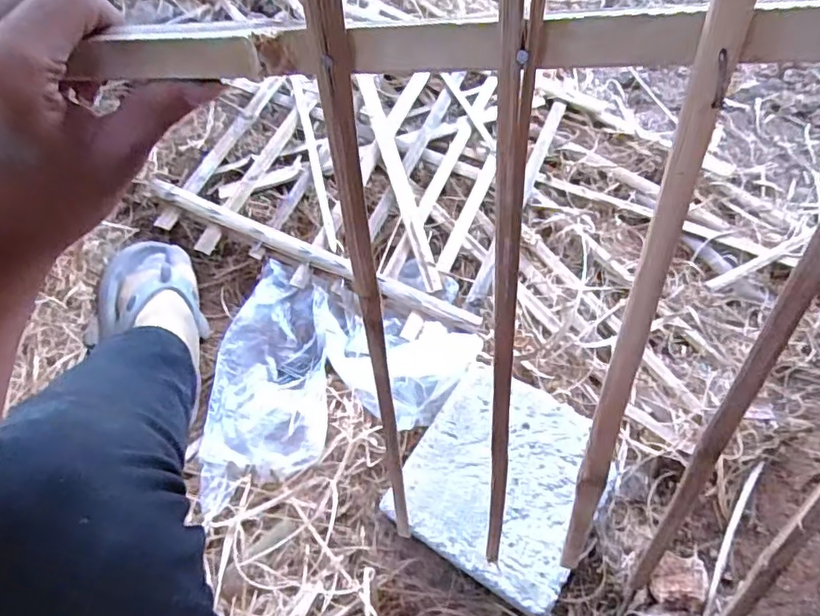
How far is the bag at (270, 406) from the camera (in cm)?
72.6
